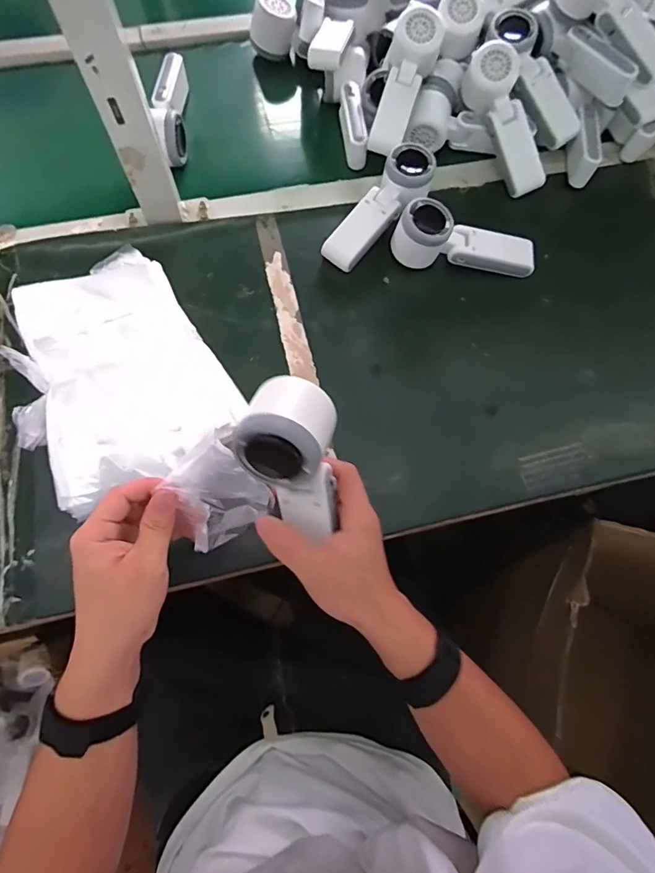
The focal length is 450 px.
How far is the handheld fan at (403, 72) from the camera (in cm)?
54.7
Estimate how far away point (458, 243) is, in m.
0.49
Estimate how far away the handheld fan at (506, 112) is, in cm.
55.7
